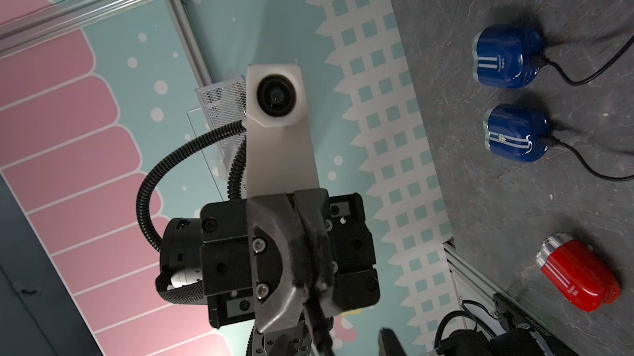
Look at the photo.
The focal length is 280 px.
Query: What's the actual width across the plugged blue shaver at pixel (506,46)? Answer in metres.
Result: About 0.059 metres.
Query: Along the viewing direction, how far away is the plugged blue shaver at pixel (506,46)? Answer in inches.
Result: Somewhere near 10.3 inches.
